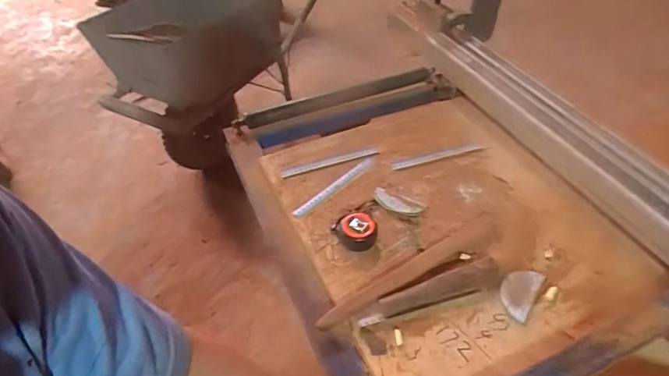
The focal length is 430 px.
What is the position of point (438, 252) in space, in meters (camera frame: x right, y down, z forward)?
(0.163, 0.101, 0.679)

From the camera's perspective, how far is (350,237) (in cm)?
68.4

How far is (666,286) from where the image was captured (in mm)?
628

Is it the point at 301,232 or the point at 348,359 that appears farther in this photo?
the point at 301,232

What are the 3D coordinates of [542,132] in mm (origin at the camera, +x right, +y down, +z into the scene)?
(402, -108, 840)

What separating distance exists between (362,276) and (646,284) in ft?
1.35

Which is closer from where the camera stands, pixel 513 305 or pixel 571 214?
pixel 513 305

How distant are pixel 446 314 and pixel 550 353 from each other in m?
0.14

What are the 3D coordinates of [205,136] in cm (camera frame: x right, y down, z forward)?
(-56.1, -22.5, 188.9)

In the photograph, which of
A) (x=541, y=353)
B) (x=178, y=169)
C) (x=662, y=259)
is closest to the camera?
(x=541, y=353)

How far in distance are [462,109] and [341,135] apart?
275 millimetres

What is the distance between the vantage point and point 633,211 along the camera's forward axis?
0.69 metres

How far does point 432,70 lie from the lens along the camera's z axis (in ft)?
3.37

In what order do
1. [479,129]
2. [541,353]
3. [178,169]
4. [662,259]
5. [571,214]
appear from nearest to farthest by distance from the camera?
1. [541,353]
2. [662,259]
3. [571,214]
4. [479,129]
5. [178,169]

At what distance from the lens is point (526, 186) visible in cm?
78.4

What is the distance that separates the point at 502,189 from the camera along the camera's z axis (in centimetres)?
78.4

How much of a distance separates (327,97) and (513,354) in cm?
63.8

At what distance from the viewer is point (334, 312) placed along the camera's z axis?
0.62 m

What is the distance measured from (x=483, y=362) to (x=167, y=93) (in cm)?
130.1

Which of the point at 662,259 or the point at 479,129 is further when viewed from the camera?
the point at 479,129

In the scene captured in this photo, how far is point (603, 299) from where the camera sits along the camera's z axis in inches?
24.36

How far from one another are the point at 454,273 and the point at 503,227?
140 mm

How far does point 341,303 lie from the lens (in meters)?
0.62
